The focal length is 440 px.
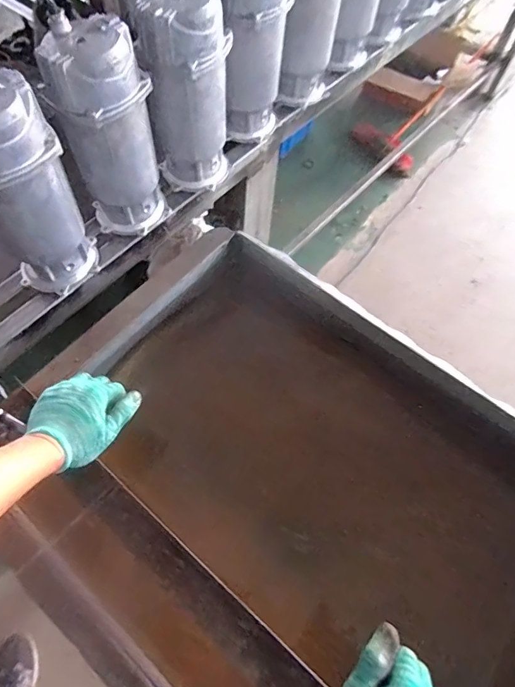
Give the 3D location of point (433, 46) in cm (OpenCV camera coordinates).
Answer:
(88.2, -150.2, 228.3)

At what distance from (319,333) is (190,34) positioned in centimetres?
51.2

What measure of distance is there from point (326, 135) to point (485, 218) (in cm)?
100.3

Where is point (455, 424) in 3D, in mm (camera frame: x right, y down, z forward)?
(328, 134, 774)

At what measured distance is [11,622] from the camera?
3.938ft

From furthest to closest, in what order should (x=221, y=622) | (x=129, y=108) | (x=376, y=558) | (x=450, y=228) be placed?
(x=450, y=228) > (x=376, y=558) > (x=129, y=108) > (x=221, y=622)

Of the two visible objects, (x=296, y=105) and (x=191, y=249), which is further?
(x=296, y=105)

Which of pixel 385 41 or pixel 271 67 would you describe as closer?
pixel 271 67

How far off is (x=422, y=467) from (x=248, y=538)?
12.68 inches

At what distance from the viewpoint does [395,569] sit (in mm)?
738

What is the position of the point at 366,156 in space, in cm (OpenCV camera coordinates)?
(54.9, -95.5, 228.7)

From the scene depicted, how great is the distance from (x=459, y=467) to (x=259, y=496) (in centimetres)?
33.7

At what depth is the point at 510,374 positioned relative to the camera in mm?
1776

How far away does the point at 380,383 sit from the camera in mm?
820

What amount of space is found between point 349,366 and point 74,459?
1.660 ft

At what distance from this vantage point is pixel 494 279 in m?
1.809

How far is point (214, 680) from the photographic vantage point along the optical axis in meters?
0.651

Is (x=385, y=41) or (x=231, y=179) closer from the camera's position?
(x=231, y=179)

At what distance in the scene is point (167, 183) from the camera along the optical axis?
0.847 metres

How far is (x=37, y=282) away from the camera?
700 millimetres

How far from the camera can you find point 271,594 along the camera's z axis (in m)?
0.726

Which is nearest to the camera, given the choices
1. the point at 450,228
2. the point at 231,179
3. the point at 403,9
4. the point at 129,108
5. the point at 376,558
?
the point at 129,108

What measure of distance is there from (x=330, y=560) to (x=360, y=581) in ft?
0.178
